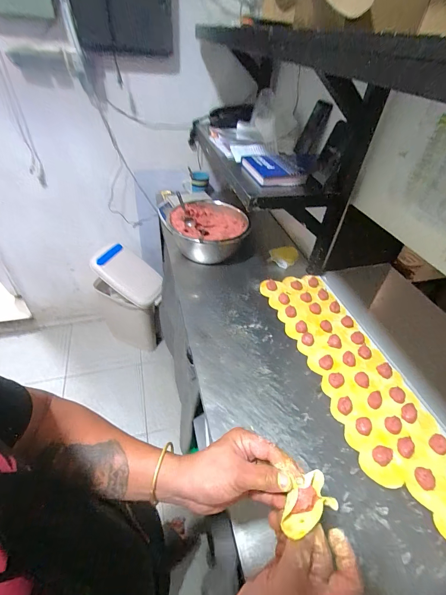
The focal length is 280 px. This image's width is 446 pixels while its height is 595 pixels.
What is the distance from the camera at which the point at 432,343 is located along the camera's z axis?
3.164ft

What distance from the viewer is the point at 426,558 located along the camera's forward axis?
1.508 feet

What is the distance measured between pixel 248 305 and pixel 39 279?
124.5 centimetres

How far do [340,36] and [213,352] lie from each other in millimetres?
690

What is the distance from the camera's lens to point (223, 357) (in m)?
0.710

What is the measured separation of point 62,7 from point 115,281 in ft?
3.059

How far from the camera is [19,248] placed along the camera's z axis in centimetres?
140.8

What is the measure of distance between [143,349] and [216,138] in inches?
46.48

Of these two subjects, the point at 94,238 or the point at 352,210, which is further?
the point at 94,238

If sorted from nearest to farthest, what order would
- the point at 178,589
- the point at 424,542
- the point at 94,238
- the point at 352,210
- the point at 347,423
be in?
the point at 424,542
the point at 347,423
the point at 352,210
the point at 178,589
the point at 94,238

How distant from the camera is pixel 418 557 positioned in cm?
46.0

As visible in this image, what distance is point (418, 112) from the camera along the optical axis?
617mm

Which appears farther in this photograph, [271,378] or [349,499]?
[271,378]

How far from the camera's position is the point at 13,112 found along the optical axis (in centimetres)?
98.6

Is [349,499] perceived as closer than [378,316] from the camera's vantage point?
Yes

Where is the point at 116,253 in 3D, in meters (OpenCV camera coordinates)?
(-0.513, -0.212, 1.356)

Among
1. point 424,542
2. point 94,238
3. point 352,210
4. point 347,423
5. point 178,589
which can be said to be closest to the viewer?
point 424,542

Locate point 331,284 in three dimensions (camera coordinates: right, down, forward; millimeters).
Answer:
(397, -46, 1030)

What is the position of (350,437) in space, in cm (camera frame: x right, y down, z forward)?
(26.6, 29.2, 58.9)

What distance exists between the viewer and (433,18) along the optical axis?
38.5 centimetres

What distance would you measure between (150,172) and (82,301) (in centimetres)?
79.8

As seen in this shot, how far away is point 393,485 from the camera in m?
0.531

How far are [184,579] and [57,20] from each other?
6.197ft
